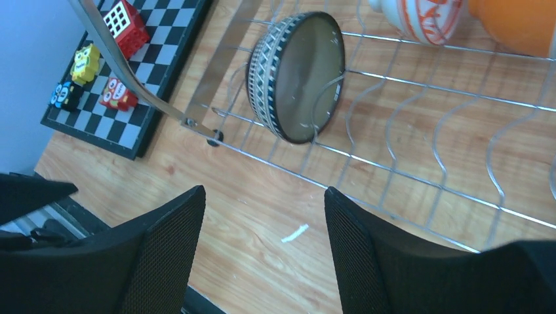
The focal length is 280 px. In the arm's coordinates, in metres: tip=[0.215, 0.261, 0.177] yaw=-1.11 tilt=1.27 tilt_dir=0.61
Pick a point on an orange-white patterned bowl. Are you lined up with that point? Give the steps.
Orange-white patterned bowl: pixel (425, 19)
Going straight down, the gripper lands at: (337, 226)
Gap right in the picture ≈ 0.103 m
Gap up in the picture ≈ 0.143 m
Picture right, in the arm's axes = (cos(yaw), sin(yaw)) = (cos(-1.11), sin(-1.11)) = (0.445, -0.896)
Picture up, in the arm's axes = (-sin(yaw), cos(yaw)) = (0.896, 0.445)
Move = gap right * picture right + gap up * picture up = 0.103 * (0.445, -0.896) + 0.143 * (0.896, 0.445) = (0.174, -0.029) m
Goal = tip + move = (0.215, 0.261) + (0.174, -0.029) = (0.389, 0.232) m
Length of the move = sqrt(0.174^2 + (-0.029)^2) = 0.176 m
Lined up (within 0.02 m)? 0.176 >= 0.02, so no
